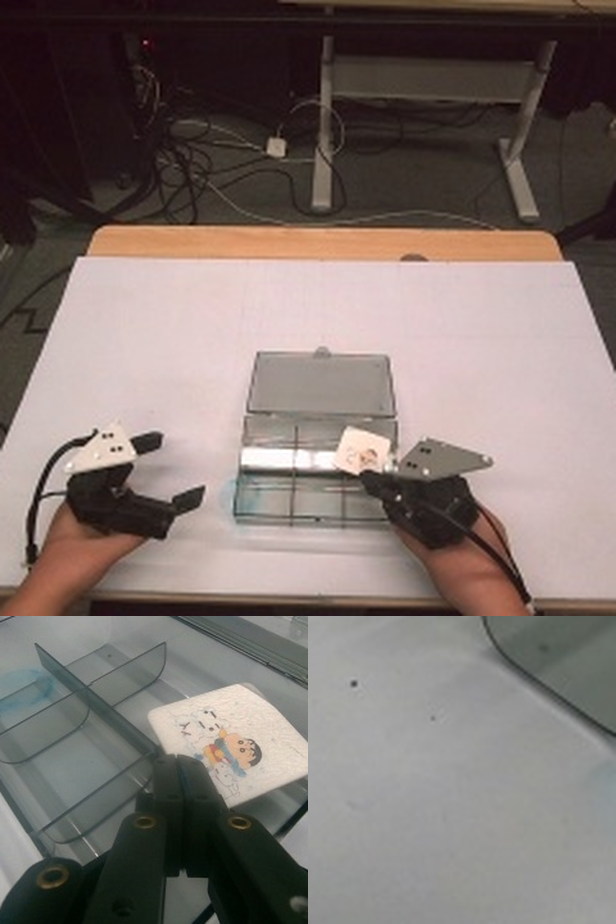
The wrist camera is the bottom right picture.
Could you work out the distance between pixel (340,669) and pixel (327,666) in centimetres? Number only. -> 0.3
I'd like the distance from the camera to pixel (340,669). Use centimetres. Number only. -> 16.9
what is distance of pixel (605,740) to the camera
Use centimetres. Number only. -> 16.6
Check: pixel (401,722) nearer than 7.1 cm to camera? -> no
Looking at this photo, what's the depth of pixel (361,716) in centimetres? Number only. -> 15.9
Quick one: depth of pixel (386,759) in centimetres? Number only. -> 15.2
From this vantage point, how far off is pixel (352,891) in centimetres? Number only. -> 12.8
